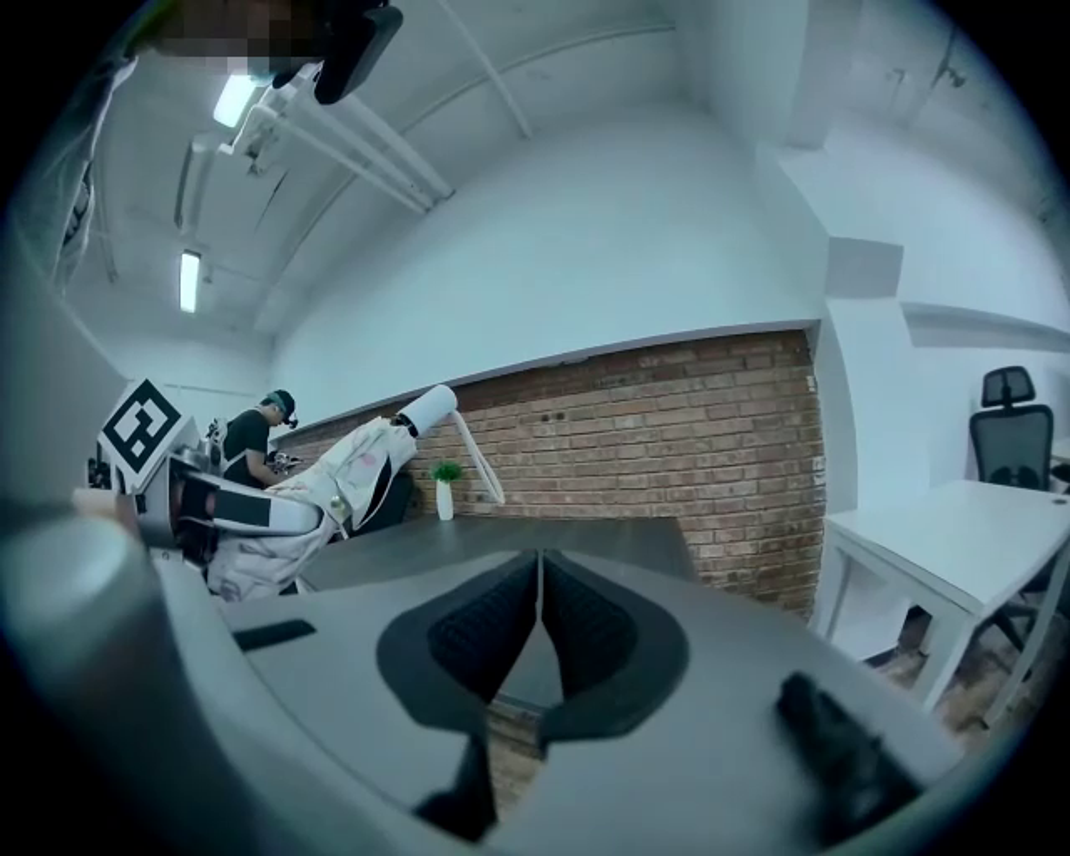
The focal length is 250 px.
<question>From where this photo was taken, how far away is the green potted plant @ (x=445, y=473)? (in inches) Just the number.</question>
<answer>46.2</answer>
